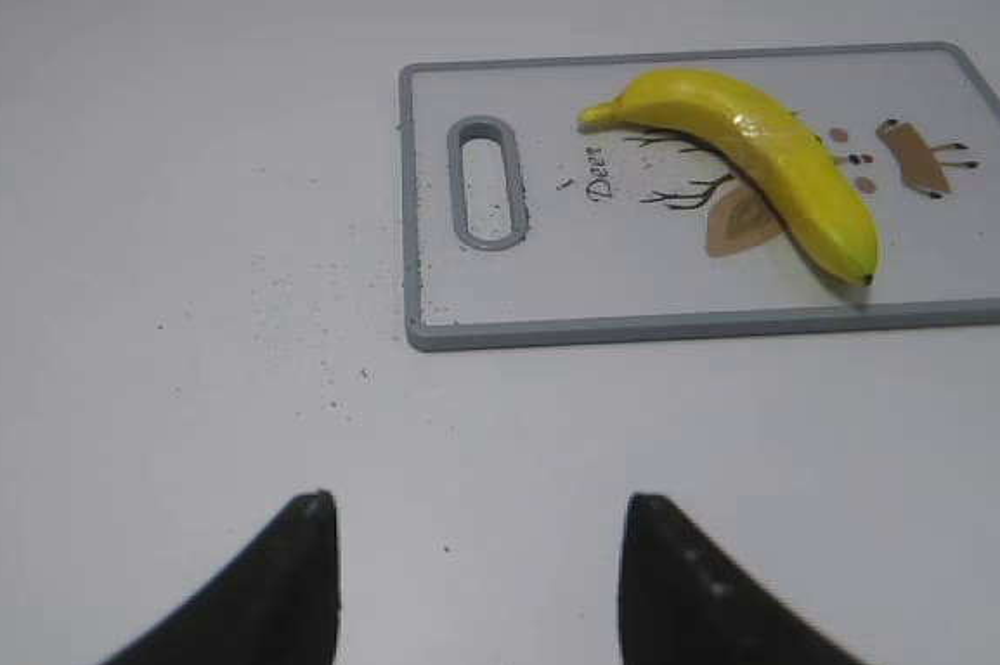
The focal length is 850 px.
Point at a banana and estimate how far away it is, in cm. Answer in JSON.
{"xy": [711, 106], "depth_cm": 46.8}
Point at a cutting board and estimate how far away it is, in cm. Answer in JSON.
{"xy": [619, 234], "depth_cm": 45.0}
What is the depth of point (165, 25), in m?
0.597
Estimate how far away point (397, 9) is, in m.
0.599
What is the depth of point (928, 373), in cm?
39.5
